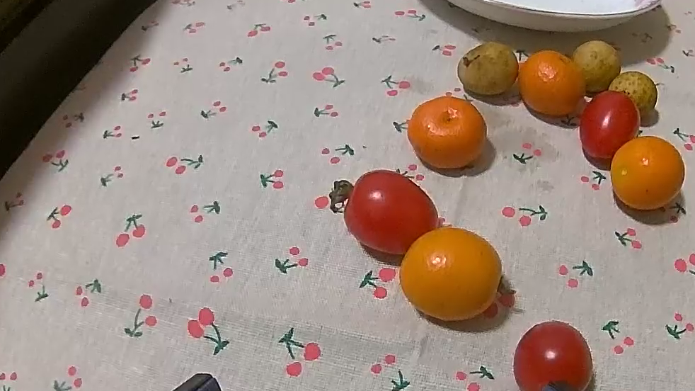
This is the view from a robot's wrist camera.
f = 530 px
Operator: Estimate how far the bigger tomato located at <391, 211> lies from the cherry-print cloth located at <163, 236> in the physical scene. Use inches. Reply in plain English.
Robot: About 4.0 in apart.
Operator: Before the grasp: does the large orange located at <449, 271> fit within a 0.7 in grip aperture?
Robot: no
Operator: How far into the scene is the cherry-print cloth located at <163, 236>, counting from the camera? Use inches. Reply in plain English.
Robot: I'd estimate 8.6 in.
